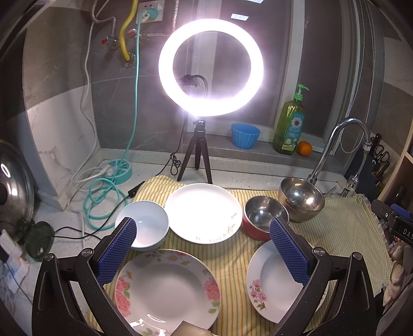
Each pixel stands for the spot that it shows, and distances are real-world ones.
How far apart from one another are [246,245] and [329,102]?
2.572 ft

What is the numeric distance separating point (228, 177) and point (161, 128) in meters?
0.29

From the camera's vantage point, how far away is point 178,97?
35.0 cm

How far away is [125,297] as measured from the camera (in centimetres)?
18.1

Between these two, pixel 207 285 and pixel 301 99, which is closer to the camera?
pixel 207 285

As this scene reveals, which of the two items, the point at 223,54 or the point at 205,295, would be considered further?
the point at 223,54

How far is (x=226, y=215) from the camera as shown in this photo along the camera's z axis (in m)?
0.38

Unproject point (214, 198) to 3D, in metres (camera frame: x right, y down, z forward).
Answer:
(0.026, 0.069, 0.412)

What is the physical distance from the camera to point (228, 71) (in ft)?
1.69

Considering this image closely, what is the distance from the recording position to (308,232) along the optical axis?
34.0 cm

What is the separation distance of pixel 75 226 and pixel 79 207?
74 millimetres

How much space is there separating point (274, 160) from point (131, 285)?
0.60 metres

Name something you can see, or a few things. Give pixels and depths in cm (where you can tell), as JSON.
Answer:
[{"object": "tripod", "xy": [198, 153]}, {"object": "plain white plate", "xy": [203, 211], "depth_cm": 38.6}, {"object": "floral plate", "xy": [168, 289], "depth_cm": 22.5}, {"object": "white bowl", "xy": [144, 224], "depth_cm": 30.5}, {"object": "red-sided steel bowl", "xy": [263, 214], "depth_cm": 36.2}, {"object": "yellow striped cloth", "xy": [232, 255], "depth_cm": 29.4}]

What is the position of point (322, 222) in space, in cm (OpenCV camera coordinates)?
(36.1, 15.3, 36.6)

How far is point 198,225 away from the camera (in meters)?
0.35

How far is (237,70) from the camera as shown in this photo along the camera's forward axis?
513mm

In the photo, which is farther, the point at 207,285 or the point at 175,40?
the point at 175,40

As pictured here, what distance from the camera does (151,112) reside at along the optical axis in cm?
48.8
